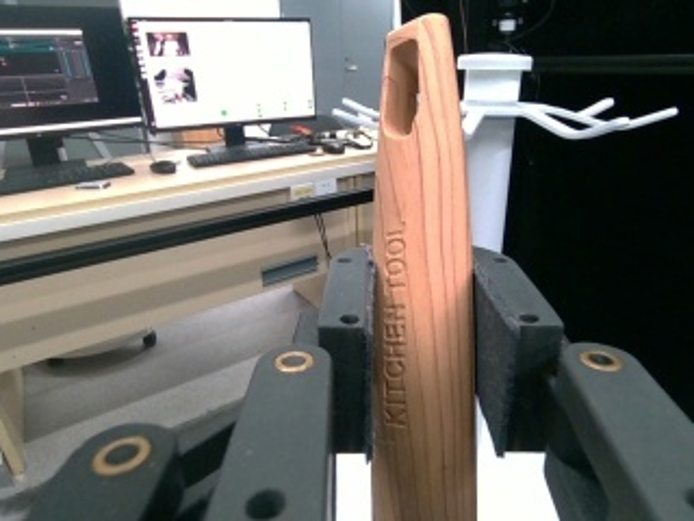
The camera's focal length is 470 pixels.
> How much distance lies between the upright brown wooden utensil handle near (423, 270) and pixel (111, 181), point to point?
147.3 cm.
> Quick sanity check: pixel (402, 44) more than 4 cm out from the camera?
Yes.
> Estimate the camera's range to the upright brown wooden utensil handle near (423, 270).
9.1 cm.
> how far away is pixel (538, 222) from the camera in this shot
130.7 cm.
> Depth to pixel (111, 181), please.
137.2 cm.
